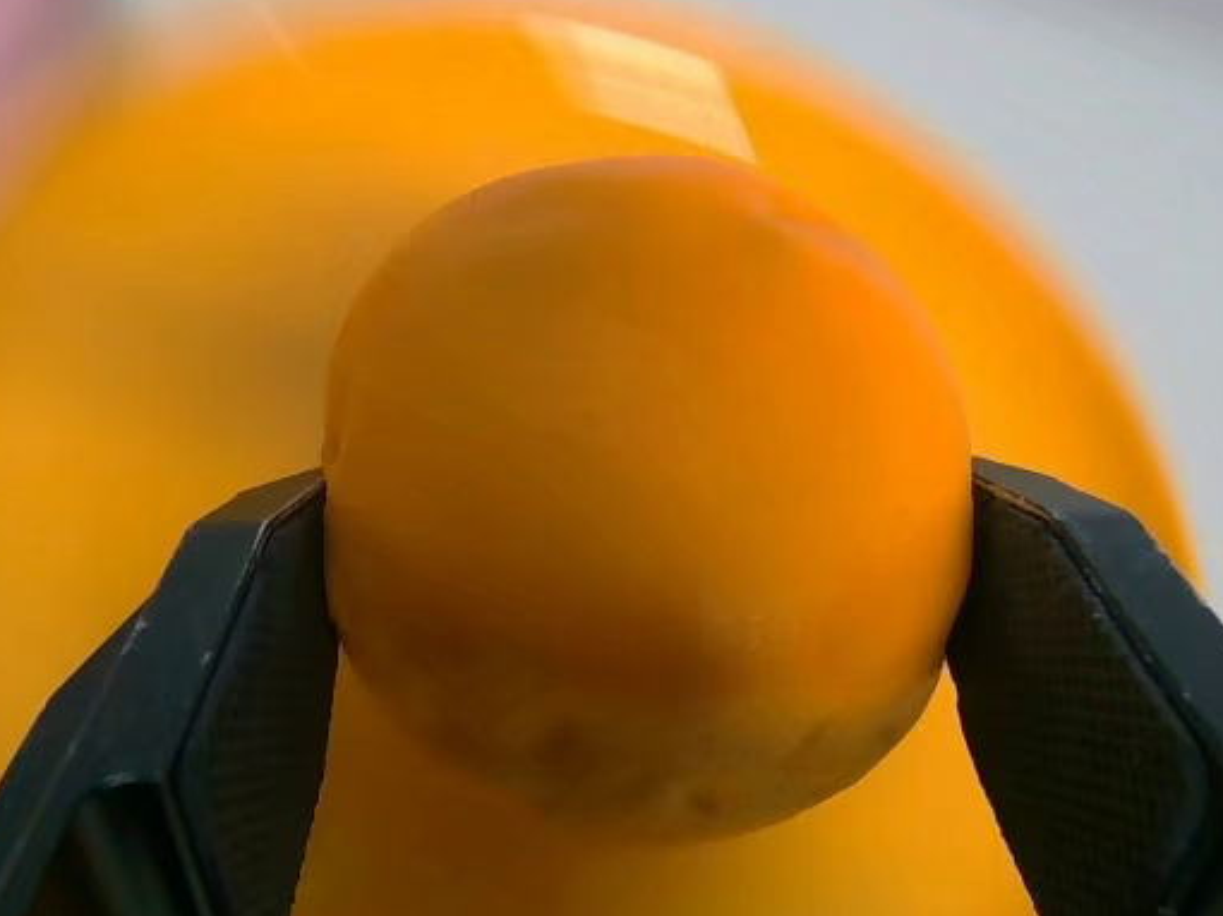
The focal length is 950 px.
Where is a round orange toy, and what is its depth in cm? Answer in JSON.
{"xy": [648, 459], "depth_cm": 7.2}
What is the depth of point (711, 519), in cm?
7.1
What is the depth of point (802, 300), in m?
0.077
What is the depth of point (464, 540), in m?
0.074
